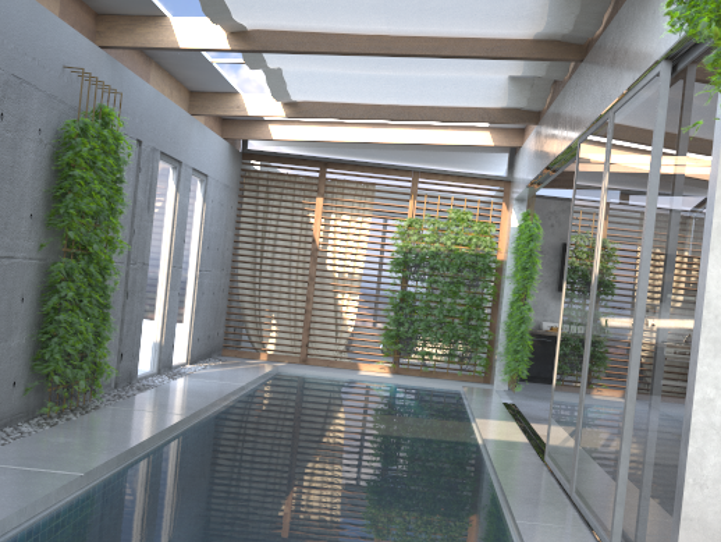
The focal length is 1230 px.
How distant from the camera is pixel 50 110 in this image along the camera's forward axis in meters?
9.45

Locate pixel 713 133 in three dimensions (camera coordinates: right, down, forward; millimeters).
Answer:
(1641, -642, 5671)

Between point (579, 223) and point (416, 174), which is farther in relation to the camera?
point (416, 174)

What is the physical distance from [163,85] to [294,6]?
14.1ft

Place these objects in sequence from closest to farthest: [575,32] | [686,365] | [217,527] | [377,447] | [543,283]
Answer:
[686,365]
[217,527]
[575,32]
[377,447]
[543,283]

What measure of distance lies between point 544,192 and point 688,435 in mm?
15416

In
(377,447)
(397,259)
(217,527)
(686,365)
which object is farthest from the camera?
(397,259)

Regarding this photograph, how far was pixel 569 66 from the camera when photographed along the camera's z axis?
11559mm

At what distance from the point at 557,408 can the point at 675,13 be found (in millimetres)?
5214

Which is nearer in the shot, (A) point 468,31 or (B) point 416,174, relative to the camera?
(A) point 468,31

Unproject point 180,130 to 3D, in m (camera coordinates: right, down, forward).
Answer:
(-2.03, -1.59, 14.17)

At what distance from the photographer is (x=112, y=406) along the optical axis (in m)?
11.1

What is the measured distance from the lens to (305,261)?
739 inches

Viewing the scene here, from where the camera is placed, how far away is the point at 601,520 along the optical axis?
710cm

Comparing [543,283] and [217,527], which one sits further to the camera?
[543,283]

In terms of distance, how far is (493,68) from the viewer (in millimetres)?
11814

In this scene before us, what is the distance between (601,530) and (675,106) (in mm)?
2454

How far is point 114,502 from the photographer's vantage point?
7180 millimetres

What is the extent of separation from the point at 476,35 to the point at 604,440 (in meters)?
4.45

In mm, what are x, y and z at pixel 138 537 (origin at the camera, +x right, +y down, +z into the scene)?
(-1128, 1356, 6341)

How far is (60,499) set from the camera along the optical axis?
23.3 feet

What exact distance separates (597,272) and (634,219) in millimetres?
1298

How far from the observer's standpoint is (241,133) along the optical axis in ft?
57.1
